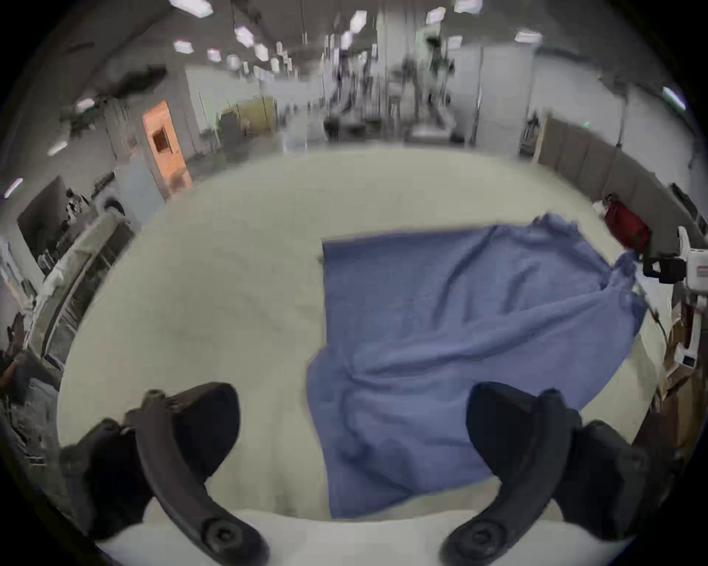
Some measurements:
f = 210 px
Can you measure the spot at pixel (375, 322) to the shirt at (460, 325)?
1) 20 cm
2) 9 cm
3) 4 cm
2) 9 cm

Depth to the shirt at (460, 325), please.
1) 12 cm
2) 4 cm
3) 20 cm
4) 7 cm
3) 20 cm

Pick the farther one: the spot at pixel (351, 238) or the spot at pixel (344, 286).
1) the spot at pixel (344, 286)
2) the spot at pixel (351, 238)
2) the spot at pixel (351, 238)

Does the spot at pixel (427, 318) appear deeper in the image than the spot at pixel (372, 233)?
1) Yes
2) No
2) No

Distance between the spot at pixel (351, 238) and the spot at pixel (344, 286) please
1) 8 cm
2) 15 cm
3) 4 cm
1) 8 cm

What's the camera depth reading for the spot at pixel (375, 322)?
1) 76 cm
2) 41 cm
3) 141 cm
4) 22 cm
4) 22 cm

Report the point-to-point distance between the spot at pixel (366, 180) and the spot at pixel (372, 233).
1) 12 cm
2) 26 cm
2) 26 cm

Taking depth into account, what's the distance between the spot at pixel (427, 318) and the spot at pixel (374, 247)?
1) 13 cm
2) 7 cm
3) 4 cm
4) 23 cm
1) 13 cm

